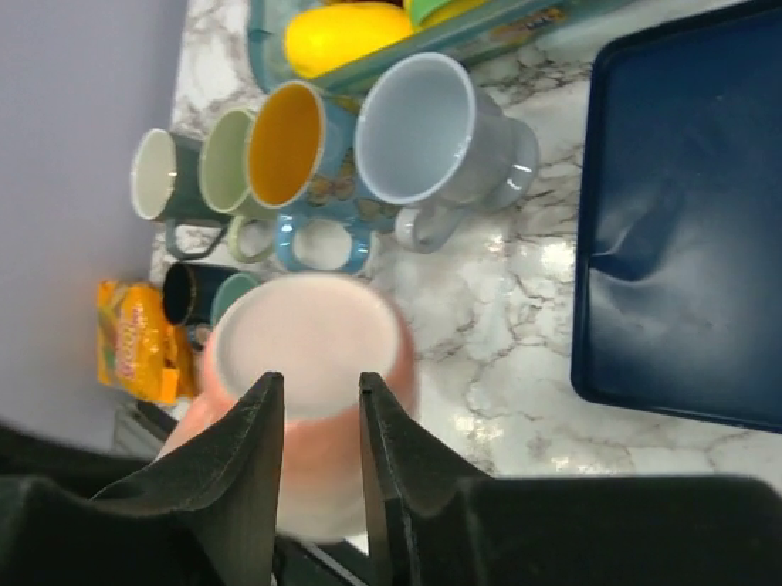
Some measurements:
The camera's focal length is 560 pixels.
**Question:** Determine if the end effector, advanced 7 cm along its pointing direction, would still be short of the blurred mug at 305,352. Write 1 for yes and 0 for no.
**Answer:** 0

**Question:** How far left/right must the TCP travel to sit in line with the blurred mug at 305,352 in cm?
**Answer:** left by 0.8 cm

